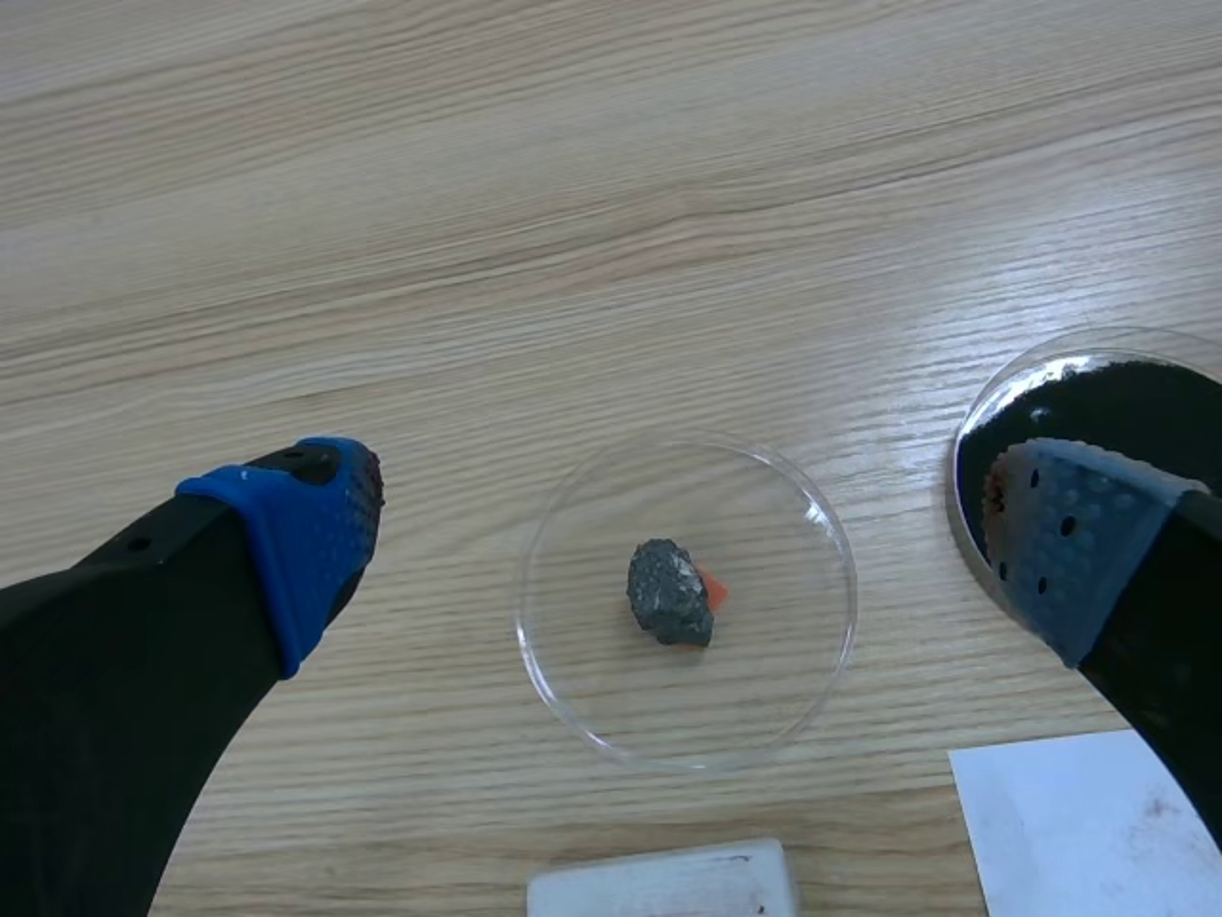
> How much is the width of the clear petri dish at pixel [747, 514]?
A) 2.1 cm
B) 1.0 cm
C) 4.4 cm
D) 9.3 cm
D
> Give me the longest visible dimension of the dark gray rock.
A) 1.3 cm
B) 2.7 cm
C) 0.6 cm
B
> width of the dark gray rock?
1.9 cm
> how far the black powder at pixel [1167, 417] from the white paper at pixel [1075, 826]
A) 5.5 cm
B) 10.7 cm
B
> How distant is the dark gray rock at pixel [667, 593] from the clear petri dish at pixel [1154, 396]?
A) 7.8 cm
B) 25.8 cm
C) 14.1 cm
C
